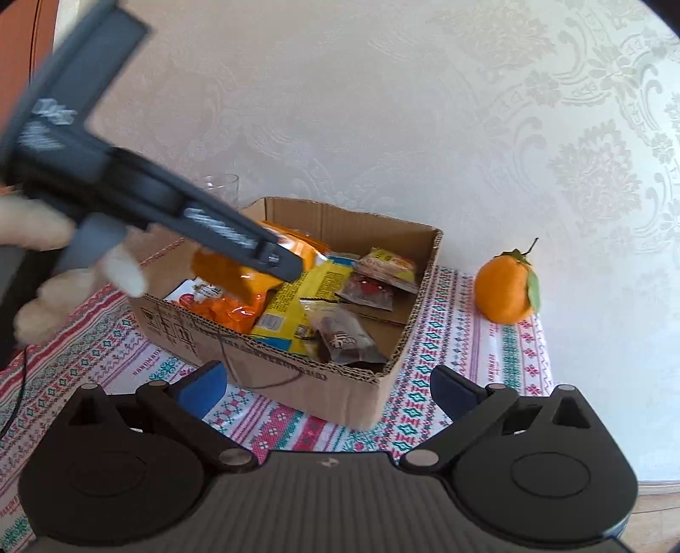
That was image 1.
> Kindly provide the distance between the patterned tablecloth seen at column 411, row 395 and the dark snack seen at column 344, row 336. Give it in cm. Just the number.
7.9
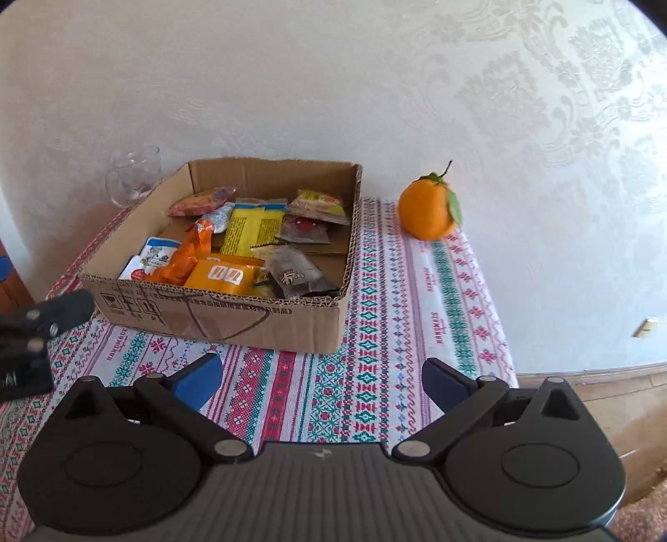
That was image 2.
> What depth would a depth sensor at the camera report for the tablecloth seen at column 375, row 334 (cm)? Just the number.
28.2
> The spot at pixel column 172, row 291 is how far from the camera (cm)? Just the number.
21.5
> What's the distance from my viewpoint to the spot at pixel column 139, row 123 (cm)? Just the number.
39.9
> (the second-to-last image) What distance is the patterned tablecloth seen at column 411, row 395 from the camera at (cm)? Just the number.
25.8
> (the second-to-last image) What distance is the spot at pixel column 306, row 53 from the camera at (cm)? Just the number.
34.6
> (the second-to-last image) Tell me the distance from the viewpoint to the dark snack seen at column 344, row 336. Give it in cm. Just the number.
26.0
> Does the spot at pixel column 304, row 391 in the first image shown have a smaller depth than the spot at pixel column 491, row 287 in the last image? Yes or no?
Yes
